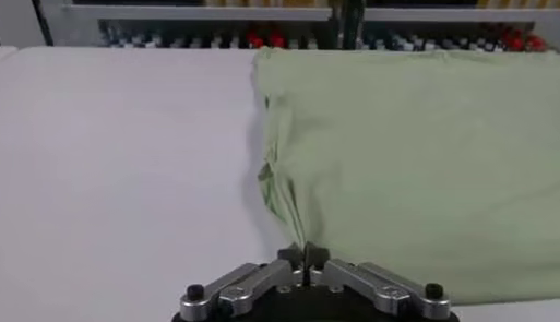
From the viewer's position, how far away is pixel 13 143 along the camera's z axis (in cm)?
34.9

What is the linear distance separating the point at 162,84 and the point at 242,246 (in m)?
0.30

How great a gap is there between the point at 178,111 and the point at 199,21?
1155 millimetres

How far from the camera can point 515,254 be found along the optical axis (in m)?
0.25

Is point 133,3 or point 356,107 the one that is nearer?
point 356,107

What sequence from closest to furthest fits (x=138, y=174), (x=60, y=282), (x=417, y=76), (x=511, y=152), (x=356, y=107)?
(x=60, y=282) < (x=138, y=174) < (x=511, y=152) < (x=356, y=107) < (x=417, y=76)

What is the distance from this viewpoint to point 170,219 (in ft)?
0.89

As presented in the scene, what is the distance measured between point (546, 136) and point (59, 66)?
0.62 meters

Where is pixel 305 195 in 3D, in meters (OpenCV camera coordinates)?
(0.020, 0.028, 0.290)

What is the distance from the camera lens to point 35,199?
28.6 centimetres

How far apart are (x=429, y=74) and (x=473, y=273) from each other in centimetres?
35.7

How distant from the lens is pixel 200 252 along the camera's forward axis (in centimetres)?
24.7

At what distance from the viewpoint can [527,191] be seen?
0.31 metres

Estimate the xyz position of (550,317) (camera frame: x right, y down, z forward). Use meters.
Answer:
(0.161, 0.093, 0.211)

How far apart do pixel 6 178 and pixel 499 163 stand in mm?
447

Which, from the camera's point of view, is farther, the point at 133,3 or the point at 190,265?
the point at 133,3

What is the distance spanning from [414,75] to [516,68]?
174 millimetres

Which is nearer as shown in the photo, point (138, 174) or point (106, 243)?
point (106, 243)

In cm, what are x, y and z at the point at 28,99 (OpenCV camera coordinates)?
(-29.8, -7.2, 42.5)

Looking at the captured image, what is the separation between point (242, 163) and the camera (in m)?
0.33

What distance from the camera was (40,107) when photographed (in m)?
0.41

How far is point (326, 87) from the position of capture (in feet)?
1.56

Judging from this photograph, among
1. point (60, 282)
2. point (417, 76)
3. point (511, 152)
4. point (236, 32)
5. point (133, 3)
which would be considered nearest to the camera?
point (60, 282)
